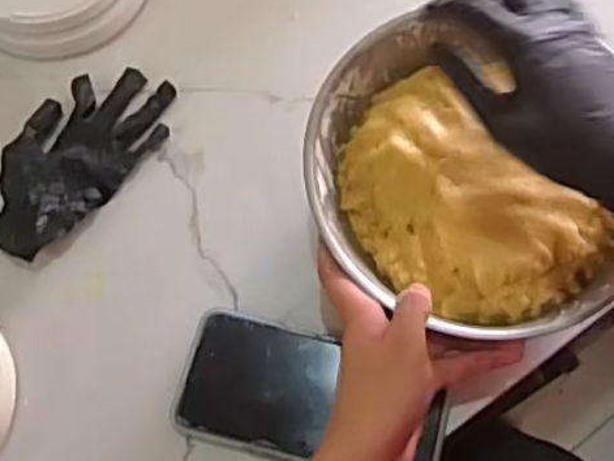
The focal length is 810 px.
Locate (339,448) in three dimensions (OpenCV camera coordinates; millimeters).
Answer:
(18, 109, 420)

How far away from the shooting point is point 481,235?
49.3 cm

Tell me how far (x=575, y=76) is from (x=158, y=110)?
0.319 meters

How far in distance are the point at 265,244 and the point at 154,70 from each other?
6.20 inches

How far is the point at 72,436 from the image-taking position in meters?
0.534

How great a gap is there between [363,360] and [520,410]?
94.3 cm

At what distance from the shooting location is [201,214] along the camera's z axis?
57.6cm

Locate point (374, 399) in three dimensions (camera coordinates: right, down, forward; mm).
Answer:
(36, 86, 423)

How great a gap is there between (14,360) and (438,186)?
29.3 centimetres

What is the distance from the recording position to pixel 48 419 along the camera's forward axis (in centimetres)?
53.8

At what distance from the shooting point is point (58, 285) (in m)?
0.562

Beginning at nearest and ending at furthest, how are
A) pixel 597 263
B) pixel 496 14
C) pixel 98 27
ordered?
pixel 496 14 < pixel 597 263 < pixel 98 27

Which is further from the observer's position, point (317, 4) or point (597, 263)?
point (317, 4)

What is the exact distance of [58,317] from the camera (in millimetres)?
557

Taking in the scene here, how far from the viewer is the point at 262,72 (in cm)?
60.7

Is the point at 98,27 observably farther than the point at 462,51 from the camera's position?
Yes

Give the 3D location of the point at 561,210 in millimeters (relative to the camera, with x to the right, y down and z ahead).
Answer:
(156, -13, 488)

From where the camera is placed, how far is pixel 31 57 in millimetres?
613

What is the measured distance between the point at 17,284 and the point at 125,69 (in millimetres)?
170

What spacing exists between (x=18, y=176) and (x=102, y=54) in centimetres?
10.9

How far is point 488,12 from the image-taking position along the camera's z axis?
41.0 cm

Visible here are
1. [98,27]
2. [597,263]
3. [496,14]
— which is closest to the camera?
[496,14]

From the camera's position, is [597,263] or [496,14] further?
[597,263]
